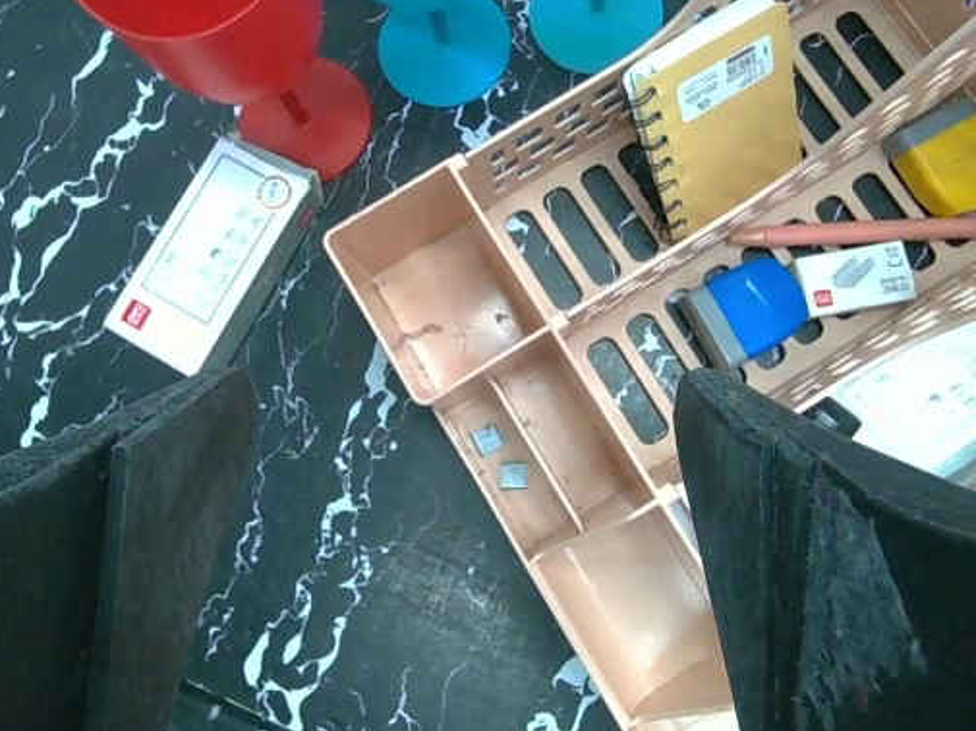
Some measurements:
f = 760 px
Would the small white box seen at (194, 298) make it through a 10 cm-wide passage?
Yep.

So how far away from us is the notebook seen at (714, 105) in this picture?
34.5 cm.

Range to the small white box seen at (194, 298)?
37.1 cm.

